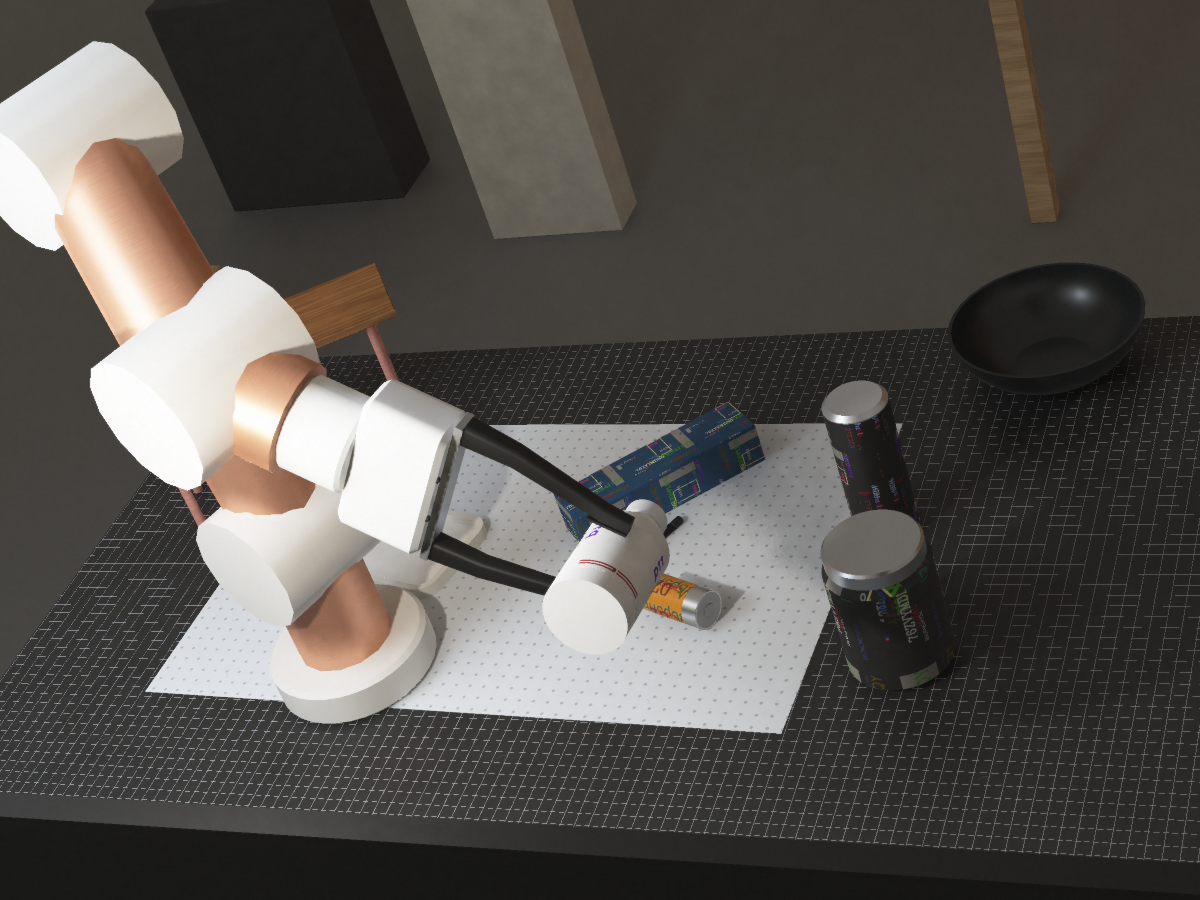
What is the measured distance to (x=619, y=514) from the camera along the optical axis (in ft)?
4.445

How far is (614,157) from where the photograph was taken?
149.39 inches

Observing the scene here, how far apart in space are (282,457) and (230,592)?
32.7cm

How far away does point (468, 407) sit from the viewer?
2030 mm

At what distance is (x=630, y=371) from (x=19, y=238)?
2.878 meters

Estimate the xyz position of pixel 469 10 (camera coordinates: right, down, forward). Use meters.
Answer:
(-0.225, -0.759, 3.618)

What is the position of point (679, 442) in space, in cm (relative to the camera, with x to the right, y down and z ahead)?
(6.9, -0.7, 181.5)

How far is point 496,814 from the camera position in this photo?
1.576 m

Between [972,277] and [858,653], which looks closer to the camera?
[858,653]

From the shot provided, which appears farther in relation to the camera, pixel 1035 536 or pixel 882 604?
pixel 1035 536

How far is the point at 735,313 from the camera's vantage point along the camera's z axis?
3.499 metres

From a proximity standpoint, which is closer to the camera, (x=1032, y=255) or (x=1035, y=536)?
(x=1035, y=536)

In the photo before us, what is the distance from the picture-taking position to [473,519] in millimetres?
1861

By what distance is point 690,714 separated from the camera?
1.601 m

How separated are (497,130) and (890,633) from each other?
2.389m

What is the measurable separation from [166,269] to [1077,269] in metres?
0.833

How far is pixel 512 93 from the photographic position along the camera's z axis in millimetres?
3702
